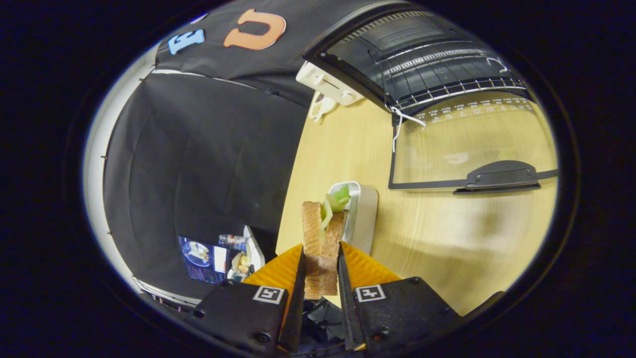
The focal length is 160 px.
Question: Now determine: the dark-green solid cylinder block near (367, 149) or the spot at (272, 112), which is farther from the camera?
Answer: I can't find the dark-green solid cylinder block in this picture.

